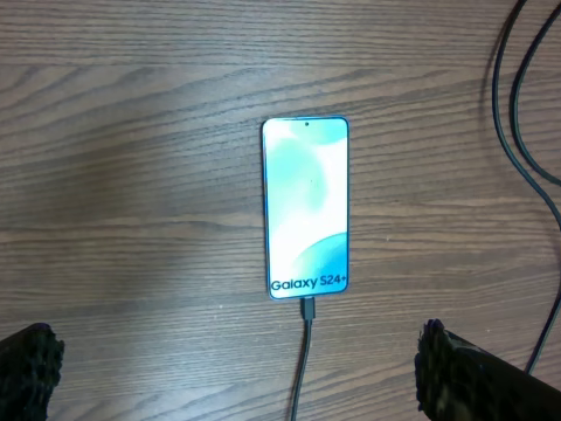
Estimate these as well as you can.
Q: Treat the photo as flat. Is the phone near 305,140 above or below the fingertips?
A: The phone near 305,140 appears above the fingertips in the photo.
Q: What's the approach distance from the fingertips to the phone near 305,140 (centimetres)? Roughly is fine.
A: Approx. 24 centimetres.
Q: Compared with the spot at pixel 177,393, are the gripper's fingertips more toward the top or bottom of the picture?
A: The gripper's fingertips are closer to the top edge than the spot at pixel 177,393.
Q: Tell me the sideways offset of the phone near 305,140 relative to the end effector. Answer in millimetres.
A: About 53 millimetres right, I think.
